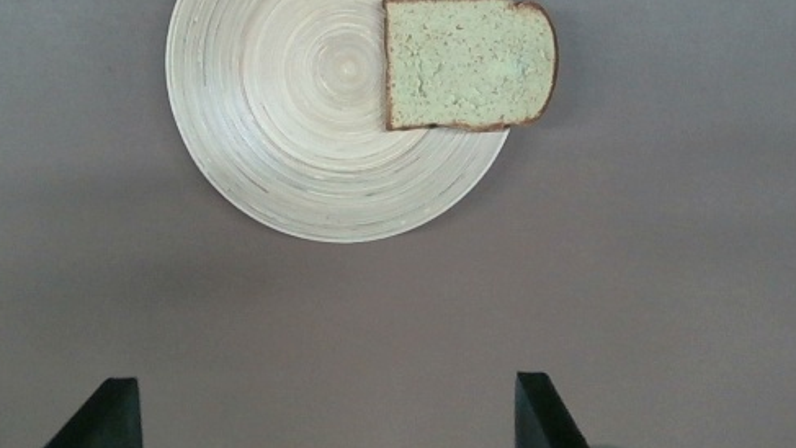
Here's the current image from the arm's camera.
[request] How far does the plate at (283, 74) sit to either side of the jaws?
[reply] Left by 6.9cm.
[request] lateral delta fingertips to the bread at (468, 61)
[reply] Right by 9.0cm.
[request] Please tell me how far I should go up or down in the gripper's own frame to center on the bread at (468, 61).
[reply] Up by 10.1cm.
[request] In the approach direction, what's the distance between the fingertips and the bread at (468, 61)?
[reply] About 36.9cm.
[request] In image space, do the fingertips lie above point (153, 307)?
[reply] No.
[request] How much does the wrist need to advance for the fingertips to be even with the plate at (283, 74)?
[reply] About 41.1cm.
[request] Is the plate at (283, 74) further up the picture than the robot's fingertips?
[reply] Yes.
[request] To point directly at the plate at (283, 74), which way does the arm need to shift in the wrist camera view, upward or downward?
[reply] Up.
